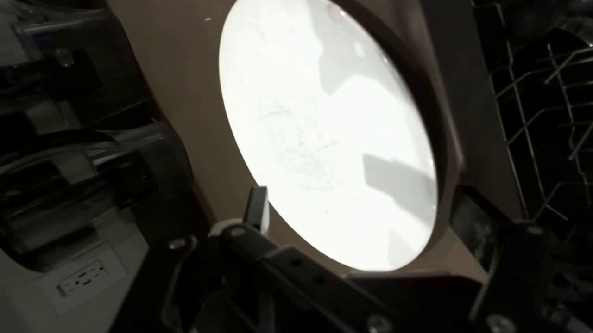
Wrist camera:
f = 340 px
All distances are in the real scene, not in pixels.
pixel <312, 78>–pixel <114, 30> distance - 42.7 cm
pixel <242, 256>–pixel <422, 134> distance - 10.4 cm
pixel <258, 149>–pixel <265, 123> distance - 3.5 cm
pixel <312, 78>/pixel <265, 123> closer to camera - Pixel <312, 78>
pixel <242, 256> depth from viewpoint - 10.3 cm
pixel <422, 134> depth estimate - 16.0 cm
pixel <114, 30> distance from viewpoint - 49.6 cm
